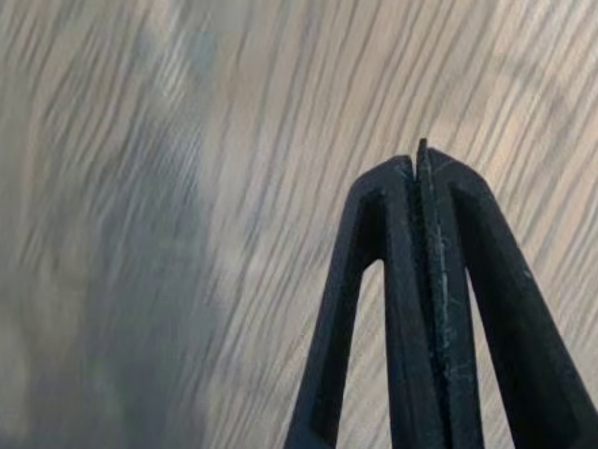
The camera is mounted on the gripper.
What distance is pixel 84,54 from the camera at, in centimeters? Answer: 36.2 centimeters
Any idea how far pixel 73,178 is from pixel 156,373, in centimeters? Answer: 12.5 centimeters
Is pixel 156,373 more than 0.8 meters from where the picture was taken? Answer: No
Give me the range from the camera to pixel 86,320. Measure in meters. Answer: 0.451 meters
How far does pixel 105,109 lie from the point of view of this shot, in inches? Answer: 14.8 inches
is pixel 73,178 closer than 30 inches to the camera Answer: Yes
